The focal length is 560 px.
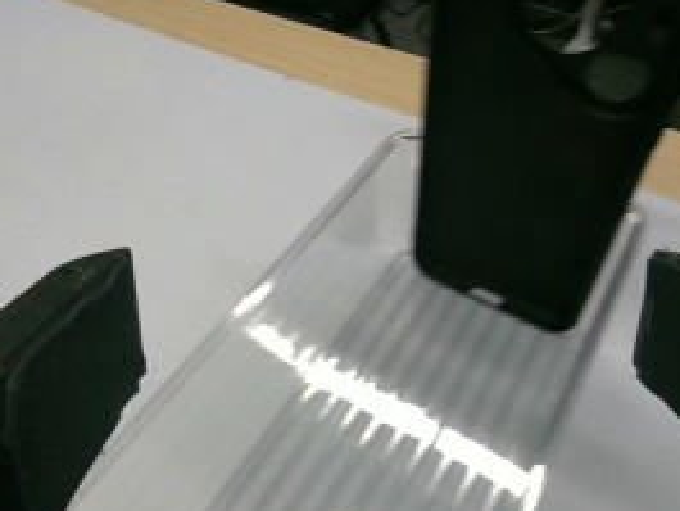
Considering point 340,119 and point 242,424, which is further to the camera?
point 340,119

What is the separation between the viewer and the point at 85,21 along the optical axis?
0.472 metres

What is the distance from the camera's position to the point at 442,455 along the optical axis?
215mm

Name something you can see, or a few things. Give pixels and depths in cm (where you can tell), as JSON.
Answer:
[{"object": "long clear plastic tray", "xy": [309, 445]}, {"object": "black phone case", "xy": [527, 150], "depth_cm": 19.6}]

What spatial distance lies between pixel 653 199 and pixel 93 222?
0.304m

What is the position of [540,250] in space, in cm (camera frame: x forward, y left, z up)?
(22.1, -7.9, 0.2)

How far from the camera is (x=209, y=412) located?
0.182m

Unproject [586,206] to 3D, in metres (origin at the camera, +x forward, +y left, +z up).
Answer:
(0.197, -0.087, 0.017)

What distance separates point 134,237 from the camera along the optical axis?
302mm

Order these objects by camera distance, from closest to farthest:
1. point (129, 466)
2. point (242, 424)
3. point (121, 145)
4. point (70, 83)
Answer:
point (129, 466) → point (242, 424) → point (121, 145) → point (70, 83)

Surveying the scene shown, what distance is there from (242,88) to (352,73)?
0.092 m

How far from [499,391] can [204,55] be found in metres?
0.331

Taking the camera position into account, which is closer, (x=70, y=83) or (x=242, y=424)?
(x=242, y=424)

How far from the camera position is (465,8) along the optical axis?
17.5 centimetres

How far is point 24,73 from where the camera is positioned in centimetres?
42.2

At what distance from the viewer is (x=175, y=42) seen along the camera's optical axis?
17.27 inches

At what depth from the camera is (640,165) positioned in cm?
17.7

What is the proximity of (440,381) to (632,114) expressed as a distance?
12.5 centimetres
